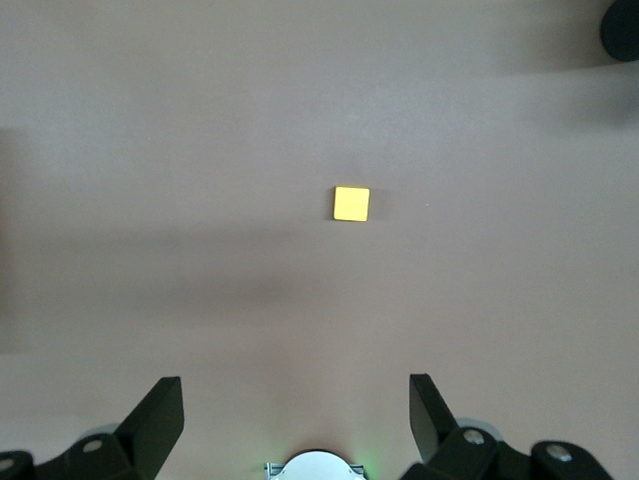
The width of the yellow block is 5 centimetres.
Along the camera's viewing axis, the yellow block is 59 centimetres out.
